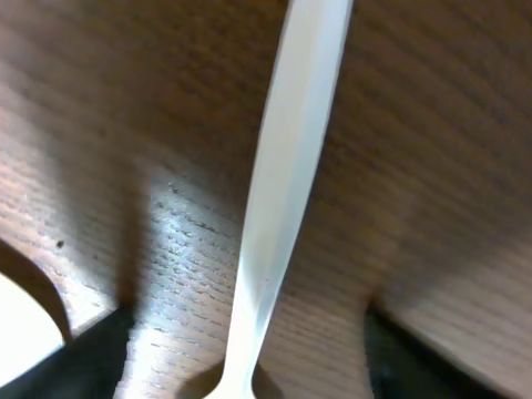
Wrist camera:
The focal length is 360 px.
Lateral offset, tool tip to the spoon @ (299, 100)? right 1.1 centimeters
